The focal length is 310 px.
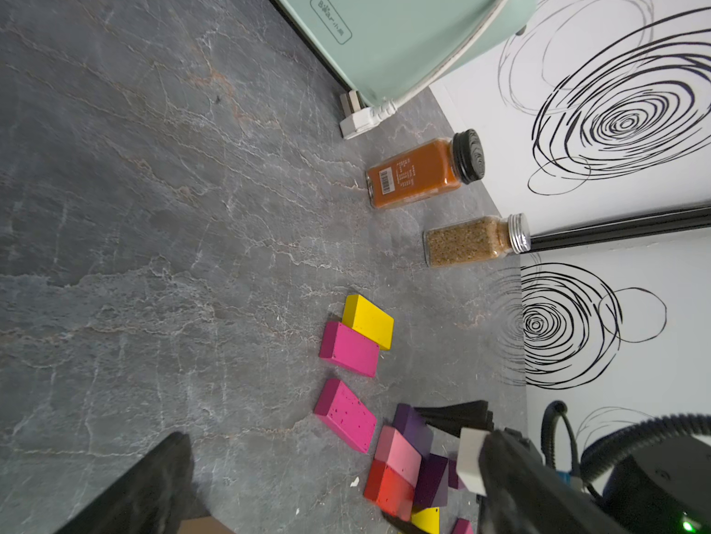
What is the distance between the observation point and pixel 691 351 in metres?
0.682

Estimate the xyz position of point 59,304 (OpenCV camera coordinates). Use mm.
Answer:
(-130, 15, 127)

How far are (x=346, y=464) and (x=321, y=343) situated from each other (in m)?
0.097

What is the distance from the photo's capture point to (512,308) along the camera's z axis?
75.9cm

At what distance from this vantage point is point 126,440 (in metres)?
0.140

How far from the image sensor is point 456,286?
494 mm

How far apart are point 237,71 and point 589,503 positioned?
267 millimetres

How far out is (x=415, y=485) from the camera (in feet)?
1.048

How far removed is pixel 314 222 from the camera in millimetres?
261

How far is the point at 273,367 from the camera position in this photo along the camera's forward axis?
0.694 feet

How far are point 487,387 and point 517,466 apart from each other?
20.90 inches

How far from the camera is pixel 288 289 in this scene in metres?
0.230

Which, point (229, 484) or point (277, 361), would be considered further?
point (277, 361)

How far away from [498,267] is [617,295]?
0.331m

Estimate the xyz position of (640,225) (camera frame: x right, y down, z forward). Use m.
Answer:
(0.677, -0.093, 0.793)

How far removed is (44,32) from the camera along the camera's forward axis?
133 mm

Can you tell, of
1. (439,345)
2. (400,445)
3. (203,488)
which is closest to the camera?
(203,488)

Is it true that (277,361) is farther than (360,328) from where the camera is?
No

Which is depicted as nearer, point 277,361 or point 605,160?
point 277,361

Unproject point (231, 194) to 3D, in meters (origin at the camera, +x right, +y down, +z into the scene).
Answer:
(-0.083, -0.045, 0.201)

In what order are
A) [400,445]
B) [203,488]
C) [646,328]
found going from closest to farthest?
[203,488], [400,445], [646,328]

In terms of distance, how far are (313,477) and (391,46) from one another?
0.324 metres

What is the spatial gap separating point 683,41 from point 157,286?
0.723 m
